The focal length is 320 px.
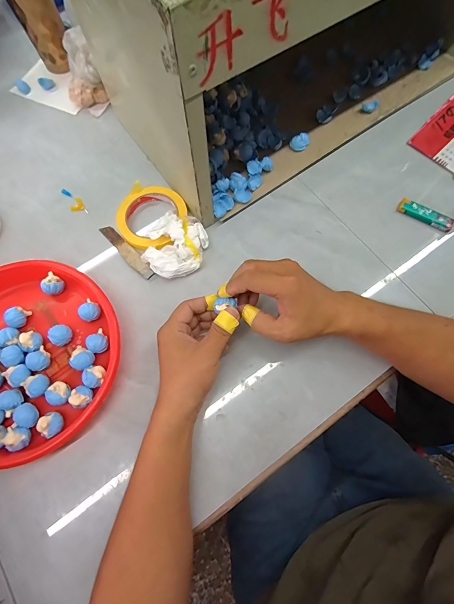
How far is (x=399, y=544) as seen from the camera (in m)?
0.35

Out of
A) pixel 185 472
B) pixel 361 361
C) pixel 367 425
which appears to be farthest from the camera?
pixel 367 425

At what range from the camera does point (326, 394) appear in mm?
405

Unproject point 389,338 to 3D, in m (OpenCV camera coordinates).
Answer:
(0.183, 0.041, 0.356)

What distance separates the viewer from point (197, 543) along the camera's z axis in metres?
0.94

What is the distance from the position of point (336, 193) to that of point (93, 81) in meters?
0.45

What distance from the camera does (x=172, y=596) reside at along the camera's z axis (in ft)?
0.96

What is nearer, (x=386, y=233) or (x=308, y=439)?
(x=308, y=439)

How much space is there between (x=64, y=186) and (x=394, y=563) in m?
0.67

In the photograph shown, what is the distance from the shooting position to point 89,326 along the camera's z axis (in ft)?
1.41

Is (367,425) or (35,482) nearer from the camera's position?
(35,482)

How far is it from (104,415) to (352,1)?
530mm

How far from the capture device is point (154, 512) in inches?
12.01

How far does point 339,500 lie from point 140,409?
0.32 m

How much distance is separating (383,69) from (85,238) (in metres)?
0.58

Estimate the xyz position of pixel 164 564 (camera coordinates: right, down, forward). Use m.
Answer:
(-0.059, 0.246, 0.295)

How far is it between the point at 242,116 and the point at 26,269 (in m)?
0.40

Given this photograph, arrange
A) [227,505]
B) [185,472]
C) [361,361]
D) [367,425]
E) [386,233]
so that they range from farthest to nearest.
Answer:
1. [367,425]
2. [386,233]
3. [361,361]
4. [227,505]
5. [185,472]

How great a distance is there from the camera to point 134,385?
41.1 cm

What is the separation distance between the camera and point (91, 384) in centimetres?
39.0

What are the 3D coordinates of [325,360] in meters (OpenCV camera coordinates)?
(0.128, 0.077, 0.412)

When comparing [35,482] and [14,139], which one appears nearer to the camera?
[35,482]

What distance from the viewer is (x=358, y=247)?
46.5 centimetres
